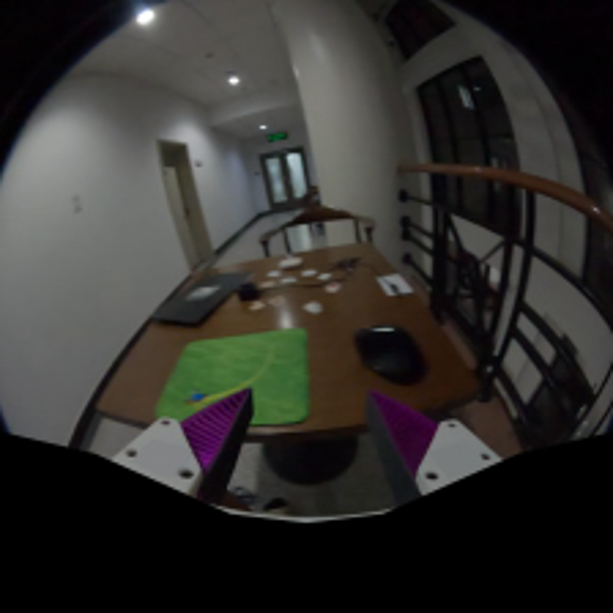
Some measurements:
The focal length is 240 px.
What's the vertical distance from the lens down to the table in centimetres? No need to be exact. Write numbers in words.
twenty-seven centimetres
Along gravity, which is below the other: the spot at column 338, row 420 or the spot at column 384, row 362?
the spot at column 338, row 420
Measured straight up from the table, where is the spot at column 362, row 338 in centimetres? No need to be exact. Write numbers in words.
five centimetres
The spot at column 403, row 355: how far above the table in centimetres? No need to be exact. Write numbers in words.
four centimetres
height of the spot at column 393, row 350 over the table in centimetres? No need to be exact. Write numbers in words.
four centimetres
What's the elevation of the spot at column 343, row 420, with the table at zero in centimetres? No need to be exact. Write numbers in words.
zero centimetres
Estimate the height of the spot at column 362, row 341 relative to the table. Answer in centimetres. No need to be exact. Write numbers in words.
five centimetres
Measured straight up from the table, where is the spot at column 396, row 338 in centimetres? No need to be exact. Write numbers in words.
six centimetres
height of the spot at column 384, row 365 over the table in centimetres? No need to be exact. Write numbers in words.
two centimetres
